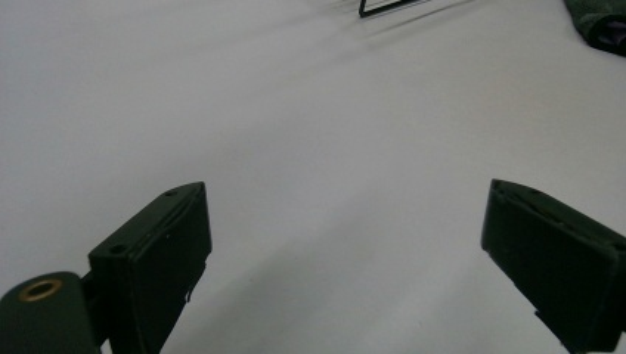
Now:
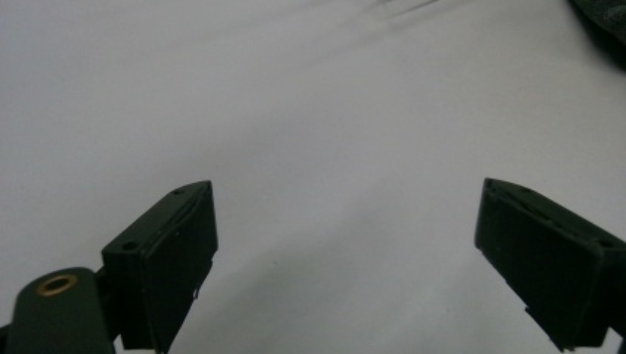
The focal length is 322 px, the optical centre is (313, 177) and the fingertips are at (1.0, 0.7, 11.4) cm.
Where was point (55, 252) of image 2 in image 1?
[36, 260]
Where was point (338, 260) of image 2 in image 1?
[326, 268]
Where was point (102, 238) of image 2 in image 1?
[87, 244]
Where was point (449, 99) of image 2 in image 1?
[429, 113]
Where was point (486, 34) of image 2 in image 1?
[464, 52]
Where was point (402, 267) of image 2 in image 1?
[393, 274]
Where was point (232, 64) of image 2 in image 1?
[215, 77]
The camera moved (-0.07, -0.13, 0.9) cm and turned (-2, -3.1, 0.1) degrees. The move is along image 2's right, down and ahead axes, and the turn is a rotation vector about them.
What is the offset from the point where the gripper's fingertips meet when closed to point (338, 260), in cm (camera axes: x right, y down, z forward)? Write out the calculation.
Same point in image 1: (326, 268)
Lens distortion: small
With the camera's turn undone = (326, 268) rotated by (2, 3.1, -0.1) degrees = (343, 256)
Disparity in x = 343 - 338 = 5 px, too small to triangulate
Estimated depth ~ 13.8 cm
Right of the camera = (x - centre x) * depth / focal length = (338 - 313) * 13.8 / 322 = 1.1 cm
Down from the camera = (y - centre y) * depth / focal length = (260 - 177) * 13.8 / 322 = 3.6 cm
Offset = (right, down, depth) - fingertips = (1.1, 3.6, 13.8) - (1.0, 0.7, 11.4) = (0.1, 2.9, 2.4) cm
Would the fingertips close on that exact spot? no
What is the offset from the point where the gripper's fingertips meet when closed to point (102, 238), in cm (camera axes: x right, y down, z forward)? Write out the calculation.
Same point in image 1: (87, 244)
Lens distortion: small
With the camera's turn undone = (87, 244) rotated by (2, 3.1, -0.1) degrees = (114, 231)
Disparity in x = 114 - 102 = 12 px
Pixels from centre = 114 - 313 = -199 px
Depth = (focal length * move right - pixels from centre * move ahead) / disparity = (322 * (-0.07) - (-199) * 0.9) / 12 = (-22.54 - (-179.1)) / 12 = 156.56 / 12 = 13.0 cm
Right of the camera = (x - centre x) * depth / focal length = (102 - 313) * 13.0 / 322 = -8.5 cm
Down from the camera = (y - centre y) * depth / focal length = (238 - 177) * 13.0 / 322 = 2.5 cm
Offset = (right, down, depth) - fingertips = (-8.5, 2.5, 13.0) - (1.0, 0.7, 11.4) = (-9.5, 1.8, 1.6) cm
Would the fingertips close on that exact spot? no
